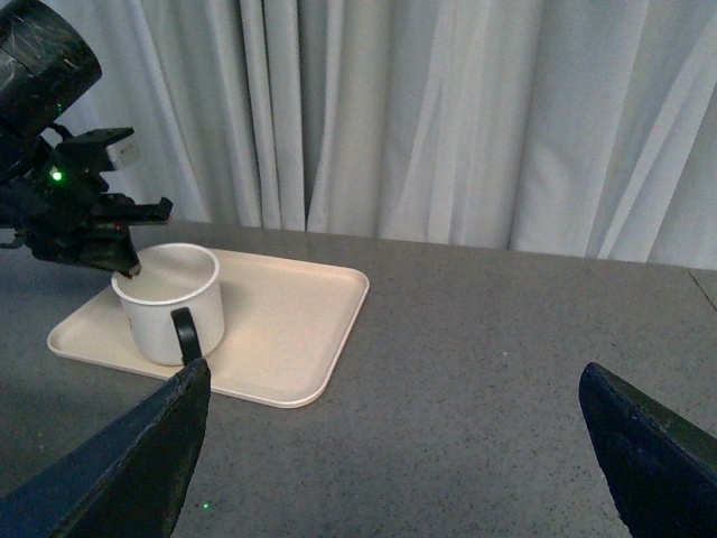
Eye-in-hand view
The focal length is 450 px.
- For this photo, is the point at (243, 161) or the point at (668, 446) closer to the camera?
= point at (668, 446)
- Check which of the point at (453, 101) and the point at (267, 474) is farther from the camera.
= point at (453, 101)
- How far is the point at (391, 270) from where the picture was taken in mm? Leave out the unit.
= 594
